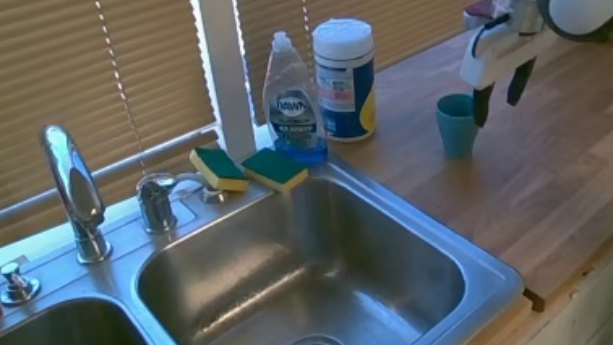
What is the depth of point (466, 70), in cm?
89.3
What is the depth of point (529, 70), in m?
1.008
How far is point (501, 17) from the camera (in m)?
0.878
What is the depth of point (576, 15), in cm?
73.6
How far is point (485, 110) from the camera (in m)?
0.965
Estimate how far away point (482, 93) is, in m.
0.946
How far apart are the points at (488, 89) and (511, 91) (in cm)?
11.4
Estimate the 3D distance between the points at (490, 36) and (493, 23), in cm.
1.8
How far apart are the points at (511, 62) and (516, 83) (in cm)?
10.4
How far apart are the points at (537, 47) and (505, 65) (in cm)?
8.2
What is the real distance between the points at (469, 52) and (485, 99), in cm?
9.8
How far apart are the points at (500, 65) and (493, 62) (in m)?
0.023
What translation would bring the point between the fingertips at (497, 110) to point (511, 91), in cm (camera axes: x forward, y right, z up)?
1.7, 2.6, 3.1
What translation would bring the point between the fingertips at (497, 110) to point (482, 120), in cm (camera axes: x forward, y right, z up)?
-4.0, -2.8, -1.4
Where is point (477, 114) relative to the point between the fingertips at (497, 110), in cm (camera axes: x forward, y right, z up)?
-4.0, -3.5, -0.4
